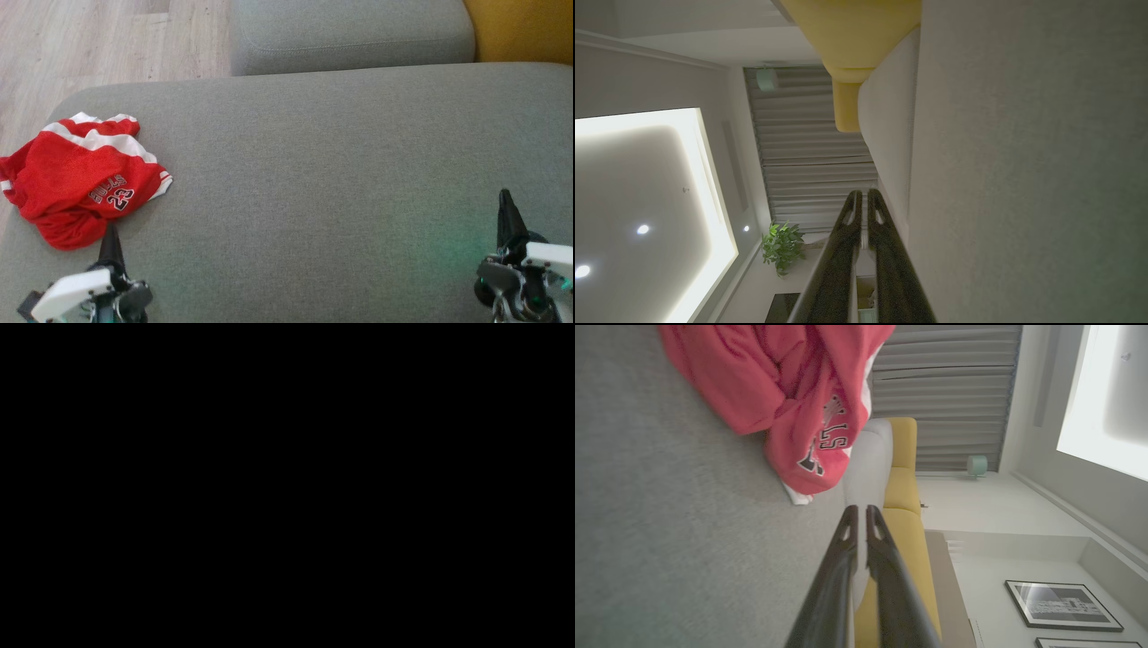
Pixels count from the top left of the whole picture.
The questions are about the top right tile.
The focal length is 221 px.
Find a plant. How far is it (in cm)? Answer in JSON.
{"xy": [781, 244], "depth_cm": 339.7}
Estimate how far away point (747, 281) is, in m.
3.286
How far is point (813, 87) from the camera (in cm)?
358.0
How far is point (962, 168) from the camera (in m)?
0.211
